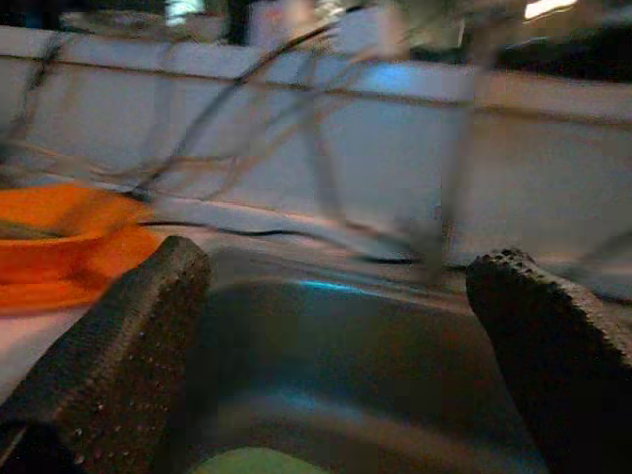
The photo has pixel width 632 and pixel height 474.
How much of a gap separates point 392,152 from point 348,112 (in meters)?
0.069

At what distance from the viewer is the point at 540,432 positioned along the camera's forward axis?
0.246 feet

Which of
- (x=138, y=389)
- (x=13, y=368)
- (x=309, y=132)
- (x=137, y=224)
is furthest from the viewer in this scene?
(x=309, y=132)

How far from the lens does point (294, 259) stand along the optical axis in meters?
0.499

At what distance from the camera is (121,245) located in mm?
384

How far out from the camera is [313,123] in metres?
0.478

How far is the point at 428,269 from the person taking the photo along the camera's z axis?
44.5 cm

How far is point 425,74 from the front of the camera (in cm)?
43.7

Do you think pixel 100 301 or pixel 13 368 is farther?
pixel 13 368

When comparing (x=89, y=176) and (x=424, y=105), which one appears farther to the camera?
(x=89, y=176)

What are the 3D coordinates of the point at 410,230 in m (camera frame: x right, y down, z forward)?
(0.116, -0.009, 0.498)

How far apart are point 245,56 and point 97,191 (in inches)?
8.99

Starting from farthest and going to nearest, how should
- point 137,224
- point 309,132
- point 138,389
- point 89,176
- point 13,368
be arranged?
1. point 89,176
2. point 309,132
3. point 137,224
4. point 13,368
5. point 138,389

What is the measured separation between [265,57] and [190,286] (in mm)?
429

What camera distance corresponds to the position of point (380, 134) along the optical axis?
467 mm

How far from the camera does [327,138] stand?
1.580 feet

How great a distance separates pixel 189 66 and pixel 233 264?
245 mm

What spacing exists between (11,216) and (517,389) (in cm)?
49.1

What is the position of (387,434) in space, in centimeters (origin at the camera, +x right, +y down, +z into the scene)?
(7.9, 22.0, 45.1)

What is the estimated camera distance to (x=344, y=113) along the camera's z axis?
0.467 meters

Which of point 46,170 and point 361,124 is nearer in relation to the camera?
point 361,124

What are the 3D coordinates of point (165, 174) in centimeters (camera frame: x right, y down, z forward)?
(-20.3, -8.5, 53.6)

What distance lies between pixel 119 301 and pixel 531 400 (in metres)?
0.078
